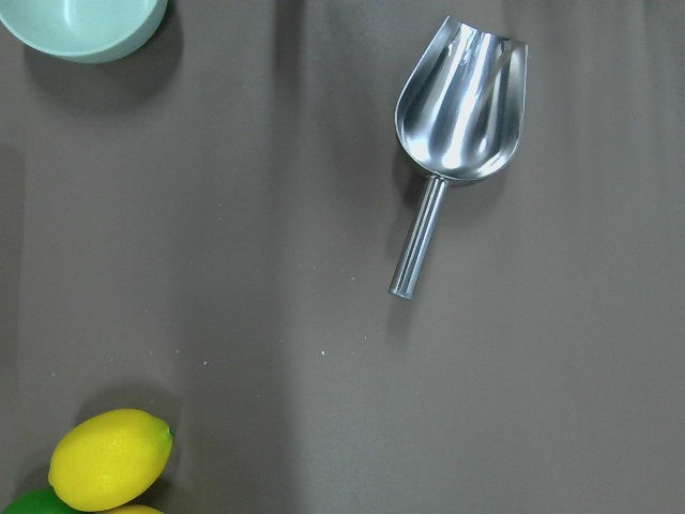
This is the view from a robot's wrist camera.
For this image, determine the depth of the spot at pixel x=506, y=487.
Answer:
approximately 40.6 cm
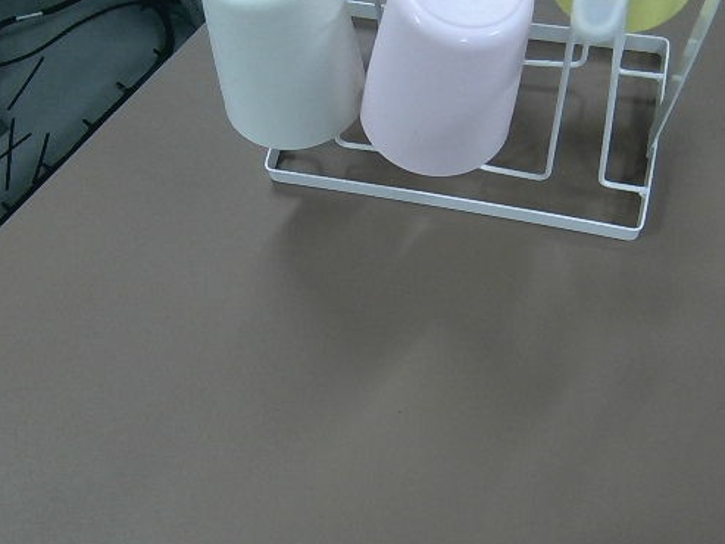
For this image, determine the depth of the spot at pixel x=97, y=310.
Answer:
approximately 42.6 cm
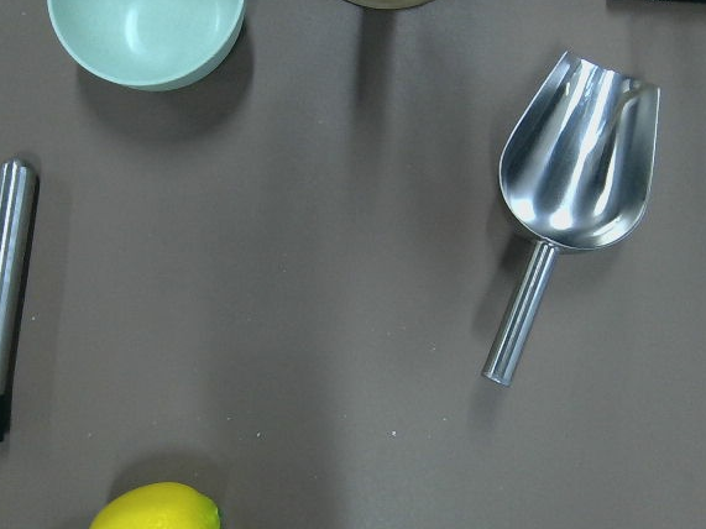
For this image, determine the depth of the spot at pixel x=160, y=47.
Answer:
approximately 42.5 cm
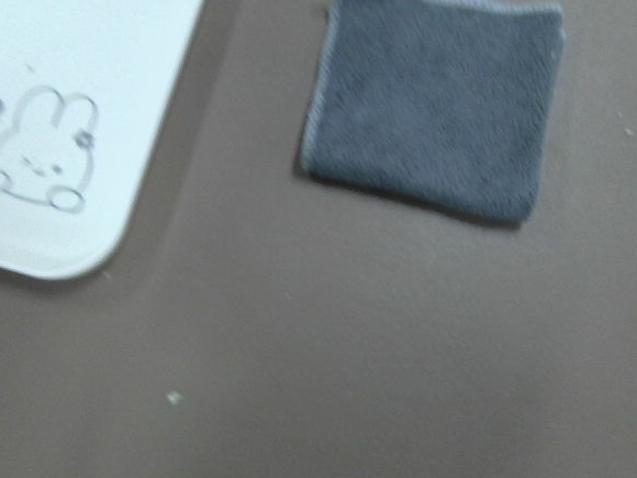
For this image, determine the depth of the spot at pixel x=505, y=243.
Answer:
approximately 26.4 cm
